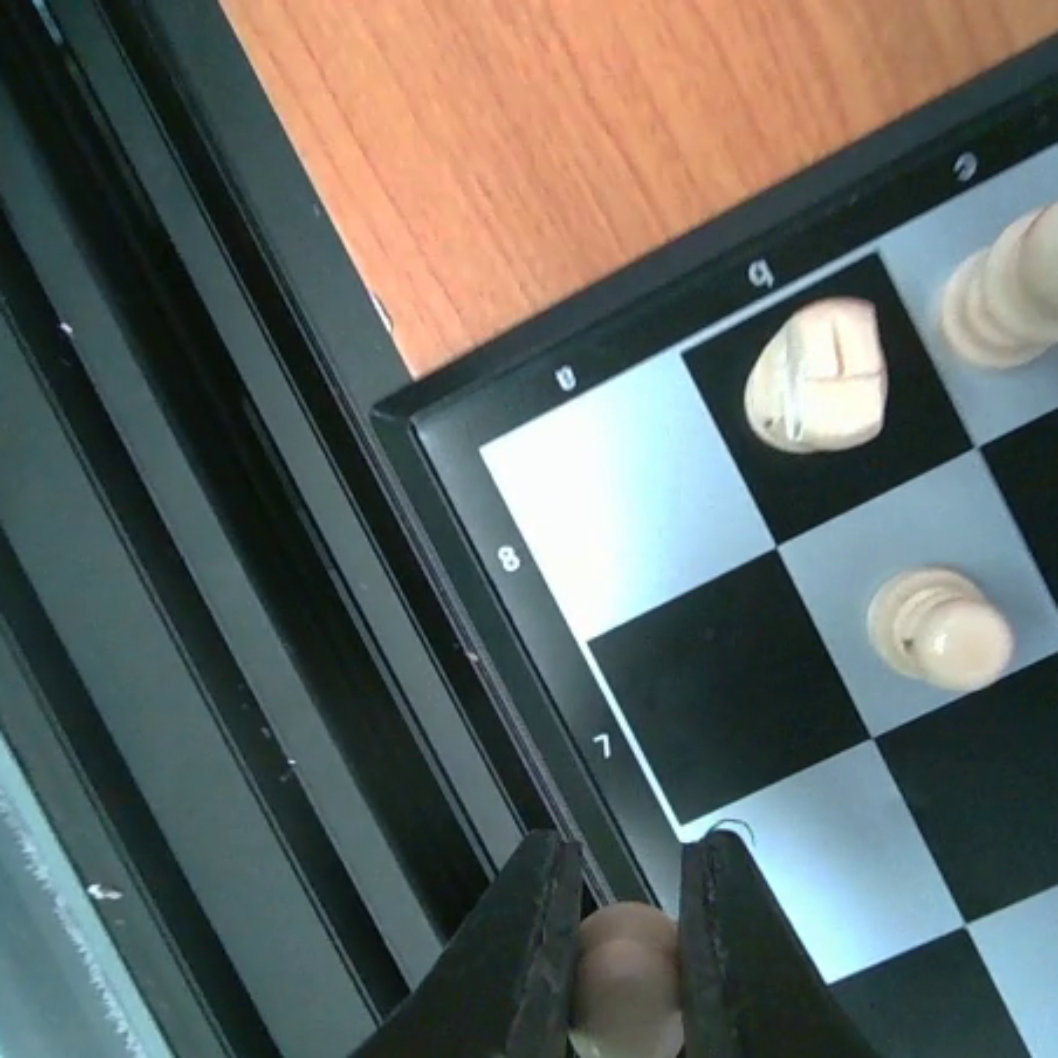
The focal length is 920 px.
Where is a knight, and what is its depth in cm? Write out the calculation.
Position in the image: (818, 375)
Edges: (815, 303), (815, 452)
Size in pixels = 452 − 303 = 149 px
Actual size ≈ 1.6 cm
Depth = focal length × actual size ÷ size in pixels = 920 × 1.6 ÷ 149 = 9.9 cm
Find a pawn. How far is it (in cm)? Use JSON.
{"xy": [935, 628], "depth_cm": 11.0}
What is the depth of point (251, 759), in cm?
16.5
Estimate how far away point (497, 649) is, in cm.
14.0
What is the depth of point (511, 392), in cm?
13.6
